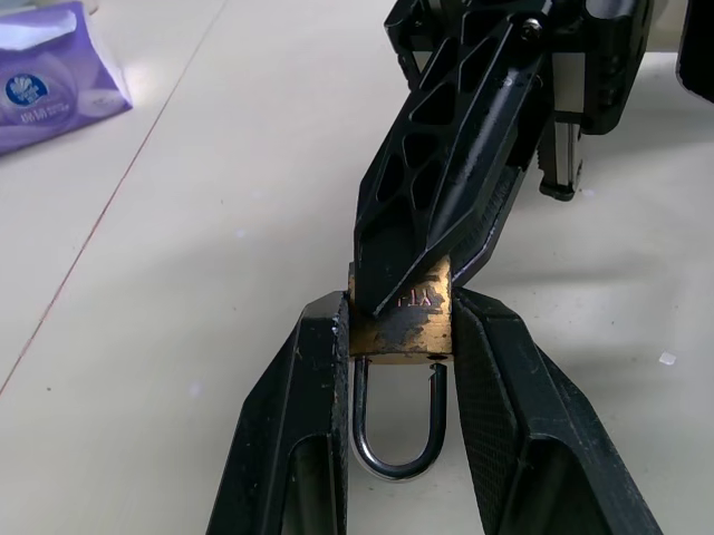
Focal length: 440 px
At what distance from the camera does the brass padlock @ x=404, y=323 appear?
3.6 inches

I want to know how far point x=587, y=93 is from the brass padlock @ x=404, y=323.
2.8 inches

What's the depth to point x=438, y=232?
3.5 inches

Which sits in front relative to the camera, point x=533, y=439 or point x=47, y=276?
point x=533, y=439

